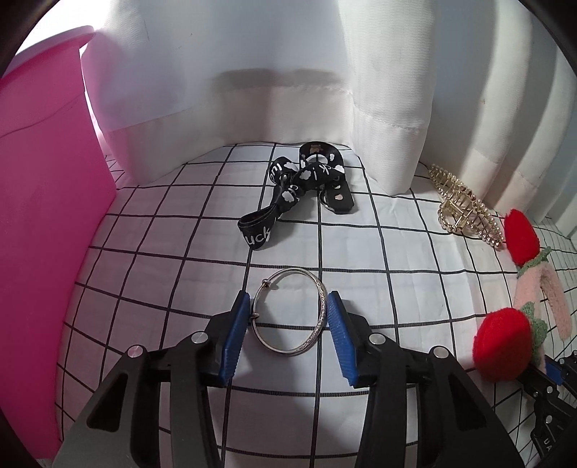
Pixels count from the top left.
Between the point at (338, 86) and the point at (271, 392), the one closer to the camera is the point at (271, 392).
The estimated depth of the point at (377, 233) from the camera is 15.7 centimetres.
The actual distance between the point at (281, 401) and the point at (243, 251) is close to 9.8 centimetres.
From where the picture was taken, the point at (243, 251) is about 14.7 centimetres away.
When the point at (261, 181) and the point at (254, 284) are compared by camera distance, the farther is the point at (261, 181).
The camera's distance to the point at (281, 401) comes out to 9.1 centimetres.
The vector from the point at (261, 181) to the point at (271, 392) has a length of 16.3 centimetres.
